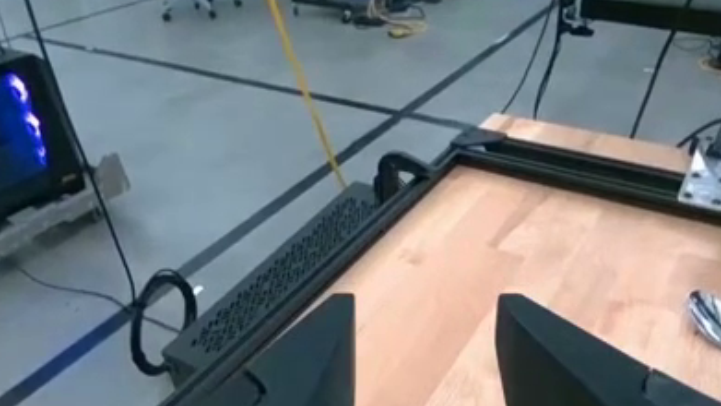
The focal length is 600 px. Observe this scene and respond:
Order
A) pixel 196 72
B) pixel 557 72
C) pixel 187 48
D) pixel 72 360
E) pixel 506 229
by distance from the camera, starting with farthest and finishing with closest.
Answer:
1. pixel 187 48
2. pixel 196 72
3. pixel 557 72
4. pixel 72 360
5. pixel 506 229

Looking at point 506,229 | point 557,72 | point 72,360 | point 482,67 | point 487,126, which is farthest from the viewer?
point 482,67

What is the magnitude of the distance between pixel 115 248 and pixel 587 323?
201.0cm

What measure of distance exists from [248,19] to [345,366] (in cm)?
492.0

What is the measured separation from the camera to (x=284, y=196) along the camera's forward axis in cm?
244.9

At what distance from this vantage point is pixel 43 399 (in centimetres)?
162.9

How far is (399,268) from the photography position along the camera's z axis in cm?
63.7

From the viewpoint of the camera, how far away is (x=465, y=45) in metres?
3.838

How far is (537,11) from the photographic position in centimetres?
434.5

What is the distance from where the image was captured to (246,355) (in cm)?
53.3

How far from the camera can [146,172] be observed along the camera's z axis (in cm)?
271.0

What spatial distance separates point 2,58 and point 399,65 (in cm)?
214.8

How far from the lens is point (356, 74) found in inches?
139.44

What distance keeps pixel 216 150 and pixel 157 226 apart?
0.634 metres

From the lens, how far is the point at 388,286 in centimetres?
61.2

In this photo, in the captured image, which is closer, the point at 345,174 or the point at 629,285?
the point at 629,285

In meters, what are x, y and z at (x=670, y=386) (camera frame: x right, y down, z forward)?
(0.037, 0.022, 0.068)

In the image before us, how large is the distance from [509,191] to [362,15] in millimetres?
3960

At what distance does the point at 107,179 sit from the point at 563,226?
2.069 m

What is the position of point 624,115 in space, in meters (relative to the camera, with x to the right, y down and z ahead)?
(1.229, -0.407, 2.754)

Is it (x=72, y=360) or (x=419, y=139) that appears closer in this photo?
(x=72, y=360)

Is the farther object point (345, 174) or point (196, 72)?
point (196, 72)

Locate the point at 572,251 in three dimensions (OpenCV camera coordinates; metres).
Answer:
(0.229, 0.053, 0.636)
